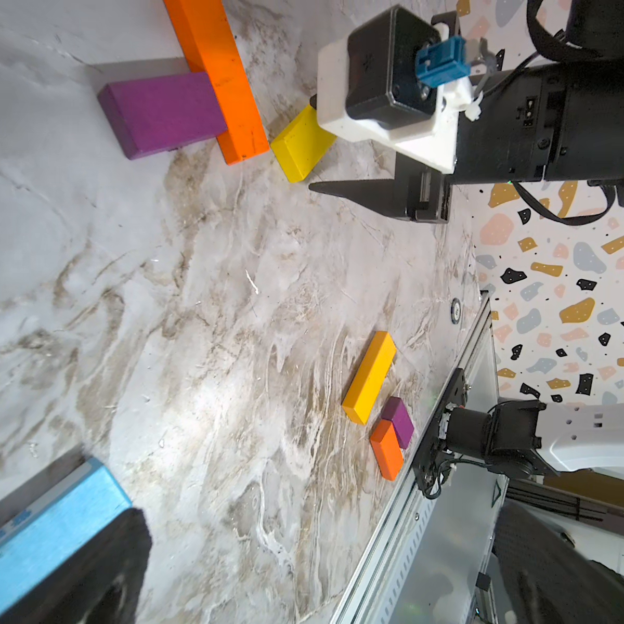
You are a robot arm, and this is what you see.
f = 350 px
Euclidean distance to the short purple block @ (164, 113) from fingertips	19cm.
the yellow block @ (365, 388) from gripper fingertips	25cm.
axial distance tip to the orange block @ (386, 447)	22cm.
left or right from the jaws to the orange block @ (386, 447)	Right.
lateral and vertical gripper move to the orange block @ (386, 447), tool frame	7cm right; 19cm down.
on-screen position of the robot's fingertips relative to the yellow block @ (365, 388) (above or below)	Below.
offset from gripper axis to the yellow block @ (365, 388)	4cm right; 12cm down.
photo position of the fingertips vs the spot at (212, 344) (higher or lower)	Lower.
